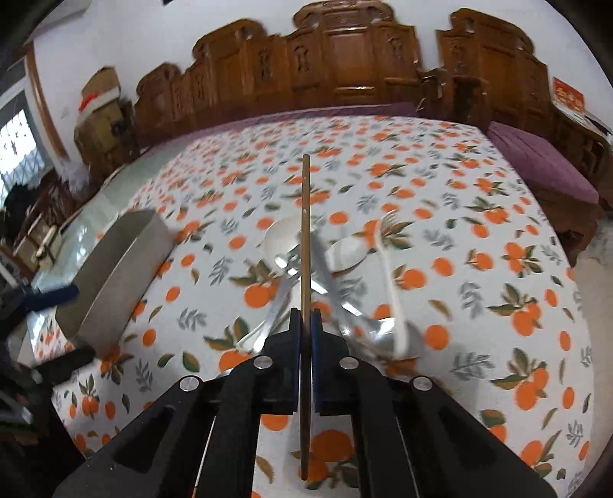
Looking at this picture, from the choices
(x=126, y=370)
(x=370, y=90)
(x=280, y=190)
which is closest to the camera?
(x=126, y=370)

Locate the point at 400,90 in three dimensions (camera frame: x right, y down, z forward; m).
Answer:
(0.457, -0.810, 0.854)

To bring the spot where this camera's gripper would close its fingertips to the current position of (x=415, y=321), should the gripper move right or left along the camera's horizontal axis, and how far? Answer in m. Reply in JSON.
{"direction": "right", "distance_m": 0.085}

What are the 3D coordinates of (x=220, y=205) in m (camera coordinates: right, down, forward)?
(-0.126, -0.079, 0.331)

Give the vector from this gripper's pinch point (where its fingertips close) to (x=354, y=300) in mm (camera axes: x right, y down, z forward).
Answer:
(40, -2, 61)

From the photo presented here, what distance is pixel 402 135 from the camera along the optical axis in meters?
0.397

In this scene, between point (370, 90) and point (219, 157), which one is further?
point (370, 90)

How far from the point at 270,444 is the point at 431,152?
1.471 ft

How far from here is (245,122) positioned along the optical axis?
110.1 centimetres

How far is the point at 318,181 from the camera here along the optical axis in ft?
1.050

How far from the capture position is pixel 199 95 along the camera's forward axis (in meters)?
1.157

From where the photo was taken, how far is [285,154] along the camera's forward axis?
40.5cm

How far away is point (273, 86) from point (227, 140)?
0.775 metres

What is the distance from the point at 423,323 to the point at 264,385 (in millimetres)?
141

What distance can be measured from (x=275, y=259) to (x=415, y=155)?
0.968ft

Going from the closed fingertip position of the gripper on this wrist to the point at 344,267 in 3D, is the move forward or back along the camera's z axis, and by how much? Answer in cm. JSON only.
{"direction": "forward", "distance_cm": 8.5}

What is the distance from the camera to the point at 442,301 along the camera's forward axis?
171 millimetres

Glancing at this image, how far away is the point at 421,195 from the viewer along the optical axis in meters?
0.263

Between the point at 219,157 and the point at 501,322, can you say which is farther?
the point at 219,157

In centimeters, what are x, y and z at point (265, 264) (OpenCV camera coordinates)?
(-3.9, 0.6, 23.5)

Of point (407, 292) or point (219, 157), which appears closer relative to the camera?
point (407, 292)

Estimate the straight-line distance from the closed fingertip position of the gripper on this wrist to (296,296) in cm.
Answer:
7.4

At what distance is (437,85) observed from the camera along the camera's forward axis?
453 mm

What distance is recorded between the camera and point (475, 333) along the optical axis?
14.5 centimetres

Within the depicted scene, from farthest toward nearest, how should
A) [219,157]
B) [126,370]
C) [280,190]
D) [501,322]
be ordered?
1. [219,157]
2. [280,190]
3. [126,370]
4. [501,322]

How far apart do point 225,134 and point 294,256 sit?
60.1cm

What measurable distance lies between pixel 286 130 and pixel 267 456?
1.948ft
